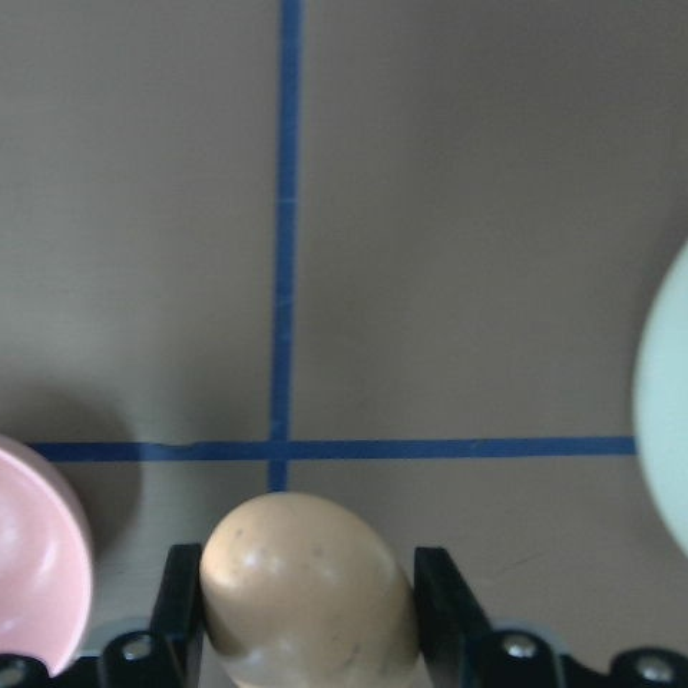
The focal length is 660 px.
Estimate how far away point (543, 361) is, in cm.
32.1
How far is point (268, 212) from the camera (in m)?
0.303
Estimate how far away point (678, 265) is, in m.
0.307
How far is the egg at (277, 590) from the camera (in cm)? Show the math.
Physical size ≈ 4.4 cm
Endpoints: (202, 590), (410, 590)
Size in the image = 410 - 202 = 208 px
Depth = focal length * physical size / size in the image = 660 * 4.4 / 208 = 14.0 cm
